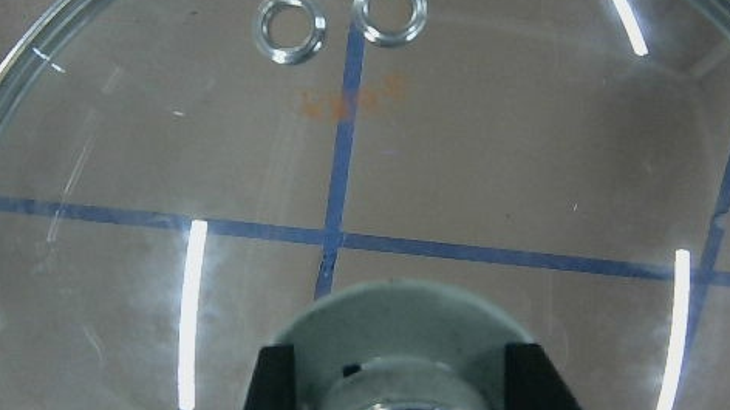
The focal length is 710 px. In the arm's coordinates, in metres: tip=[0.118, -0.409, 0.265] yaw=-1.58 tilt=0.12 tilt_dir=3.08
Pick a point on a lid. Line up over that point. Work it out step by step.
Lid: at (228, 136)
Going straight down, the gripper lands at: (370, 126)
Error right in the picture ≈ -0.081 m
Error up in the picture ≈ 0.000 m
Picture right, in the arm's axes = (cos(yaw), sin(yaw)) = (cos(-1.58), sin(-1.58)) = (-0.009, -1.000)
Picture up, in the arm's axes = (-sin(yaw), cos(yaw)) = (1.000, -0.009)
Move = error right × picture right + error up × picture up = -0.081 × (-0.009, -1.000) + 0.000 × (1.000, -0.009) = (0.001, 0.081) m
Goal = tip + move = (0.118, -0.409) + (0.001, 0.081) = (0.119, -0.328) m
Length of the move = √(0.001² + 0.081²) = 0.081 m
Lined up to begin with (within 0.02 m)? 0.081 ≥ 0.02, so no
